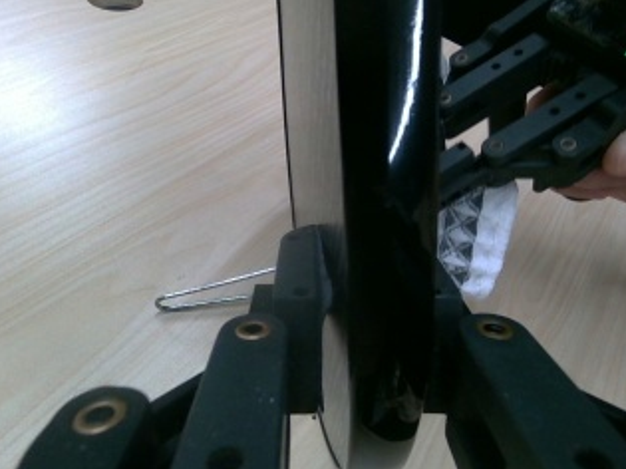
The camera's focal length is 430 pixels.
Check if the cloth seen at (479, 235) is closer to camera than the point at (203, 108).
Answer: yes
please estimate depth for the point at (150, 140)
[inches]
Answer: 11.5 in
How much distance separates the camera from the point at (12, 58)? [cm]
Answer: 32.0 cm
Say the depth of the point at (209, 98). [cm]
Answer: 33.4 cm
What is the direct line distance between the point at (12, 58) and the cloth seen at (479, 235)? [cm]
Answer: 35.3 cm
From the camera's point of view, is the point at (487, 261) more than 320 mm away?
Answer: no
